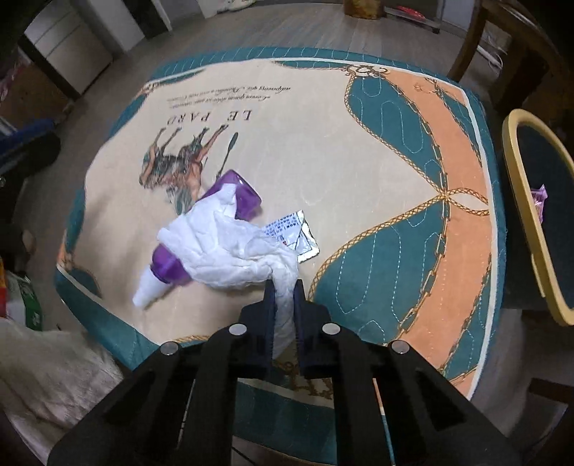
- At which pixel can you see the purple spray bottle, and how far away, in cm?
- (240,194), 13 cm
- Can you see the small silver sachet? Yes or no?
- yes
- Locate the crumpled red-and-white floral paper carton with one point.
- not visible
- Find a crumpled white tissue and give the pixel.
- (230,244)
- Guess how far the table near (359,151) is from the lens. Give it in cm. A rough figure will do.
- 16 cm
